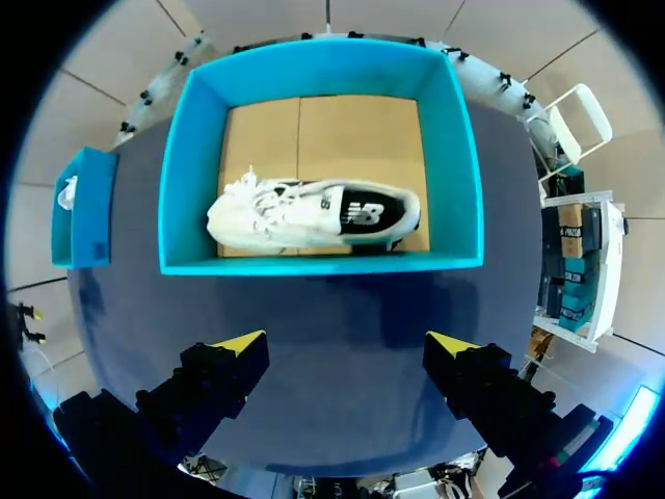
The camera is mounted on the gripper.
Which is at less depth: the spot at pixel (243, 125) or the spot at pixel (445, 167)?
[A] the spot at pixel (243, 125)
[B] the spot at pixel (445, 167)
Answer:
[B] the spot at pixel (445, 167)
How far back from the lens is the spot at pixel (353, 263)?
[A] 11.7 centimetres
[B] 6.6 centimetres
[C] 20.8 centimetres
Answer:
[C] 20.8 centimetres
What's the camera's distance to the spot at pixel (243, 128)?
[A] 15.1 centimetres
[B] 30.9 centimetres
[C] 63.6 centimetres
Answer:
[B] 30.9 centimetres
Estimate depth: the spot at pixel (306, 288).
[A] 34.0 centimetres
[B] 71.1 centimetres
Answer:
[A] 34.0 centimetres
